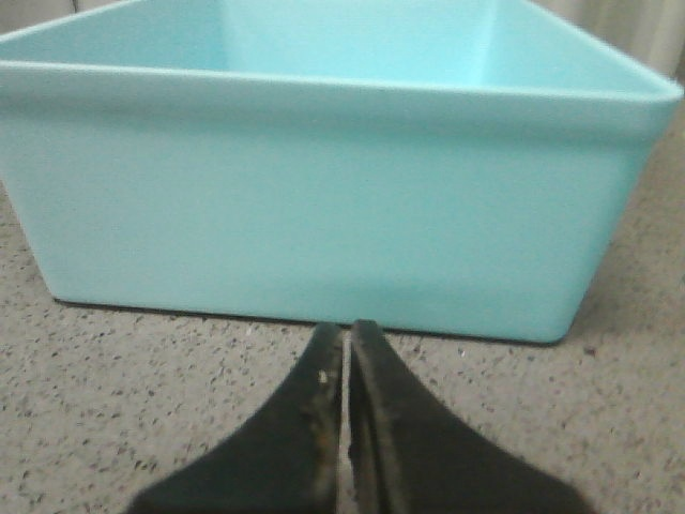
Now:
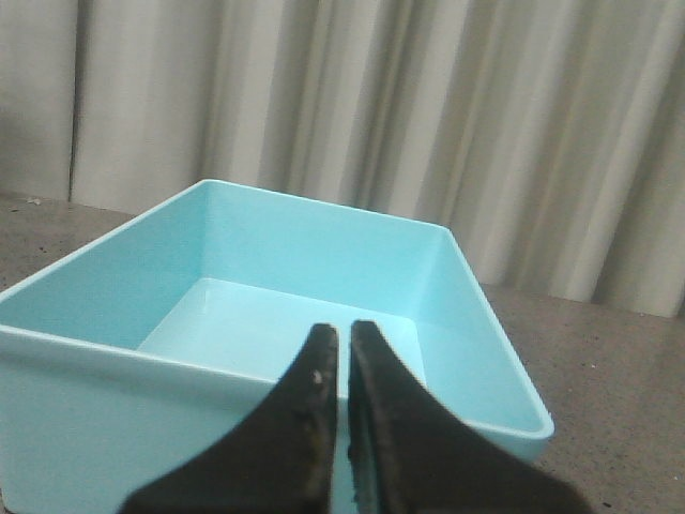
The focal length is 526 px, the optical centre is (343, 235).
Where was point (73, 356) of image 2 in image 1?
[67, 85]
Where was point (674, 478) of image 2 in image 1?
out of view
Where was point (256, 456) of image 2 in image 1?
on the gripper
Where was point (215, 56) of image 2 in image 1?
out of view
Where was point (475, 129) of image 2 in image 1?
out of view
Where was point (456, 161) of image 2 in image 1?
out of view
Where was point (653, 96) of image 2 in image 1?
out of view
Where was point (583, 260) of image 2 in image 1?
[670, 30]
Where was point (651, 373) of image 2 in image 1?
out of view
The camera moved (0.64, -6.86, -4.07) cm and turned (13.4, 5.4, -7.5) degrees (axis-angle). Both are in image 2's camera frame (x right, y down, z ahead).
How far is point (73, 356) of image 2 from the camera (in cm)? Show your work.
In image 1: (67, 85)
Lens distortion: small
Without the rotation = (67, 85) rotated by (-13.4, -5.4, 7.5) degrees = (30, 170)
Shift in y = 170 − 356 = -186 px
Pixels from centre = 170 − 235 = -65 px
Depth = (focal length × move down − pixels from centre × move ahead) ÷ shift = (526 × (-6.86) − (-65) × (-4.07)) ÷ (-186) = (-3608.36 − 264.55) ÷ (-186) = -3872.91 ÷ (-186) = 20.8 cm
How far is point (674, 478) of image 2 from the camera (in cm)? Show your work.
In image 1: out of view, so can't triangulate
Estimated depth ≈ 39.0 cm
